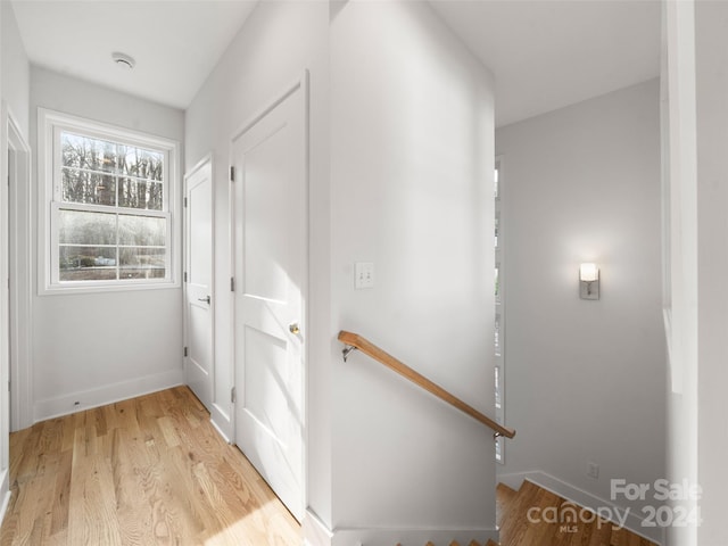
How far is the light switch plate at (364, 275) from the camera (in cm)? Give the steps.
Edges: (364, 262), (364, 288)
True size ≈ 11.8 cm
Size in pixels = 288 − 262 = 26 px
Focal length ≈ 340 px
Distance from the camera = focal length × true size ÷ size in pixels = 340 × 11.8 ÷ 26 = 154.3 cm
